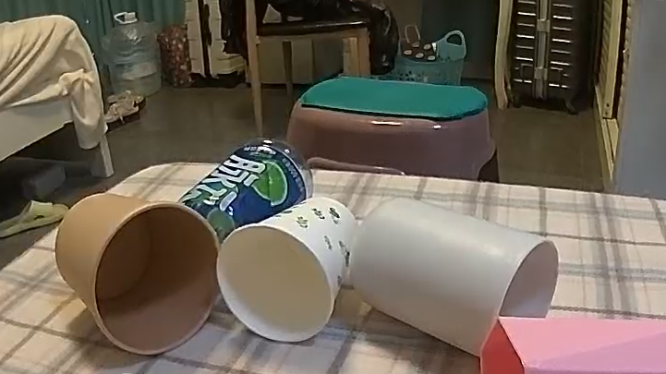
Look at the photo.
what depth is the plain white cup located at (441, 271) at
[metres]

0.290 metres or so.

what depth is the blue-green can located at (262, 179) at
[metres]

0.381 metres or so.

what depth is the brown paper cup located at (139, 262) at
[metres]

0.363 metres or so.

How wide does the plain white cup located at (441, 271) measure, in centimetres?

About 6.7 centimetres across.

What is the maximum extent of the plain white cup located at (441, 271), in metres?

My estimate is 0.114 metres.

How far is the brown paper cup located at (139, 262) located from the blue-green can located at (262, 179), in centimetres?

Roughly 10.5 centimetres.

